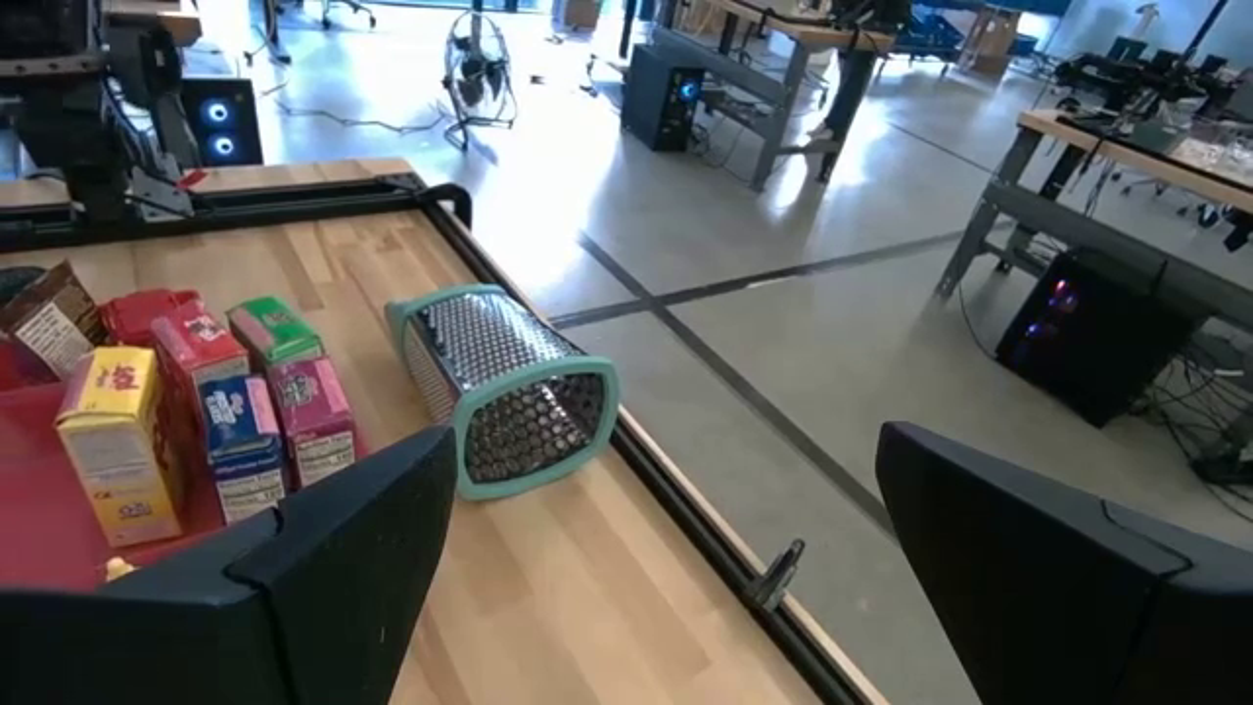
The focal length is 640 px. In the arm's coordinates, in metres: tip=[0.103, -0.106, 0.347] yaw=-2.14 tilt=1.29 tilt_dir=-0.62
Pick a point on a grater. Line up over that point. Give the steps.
Grater: at (533, 373)
Where the gripper would land: below the picture
Error right in the picture ≈ -0.044 m
Error up in the picture ≈ 0.306 m
Picture right, in the arm's axes = (cos(yaw), sin(yaw)) = (cos(-2.14), sin(-2.14)) = (-0.539, -0.842)
Picture up, in the arm's axes = (-sin(yaw), cos(yaw)) = (0.842, -0.539)
Move = error right · picture right + error up · picture up = -0.044 · (-0.539, -0.842) + 0.306 · (0.842, -0.539) = (0.281, -0.128) m
Goal = tip + move = (0.103, -0.106) + (0.281, -0.128) = (0.384, -0.234) m
Distance to move = √(0.281² + (-0.128)²) = 0.309 m
Already lined up (within 0.02 m)? 0.309 ≥ 0.02, so no
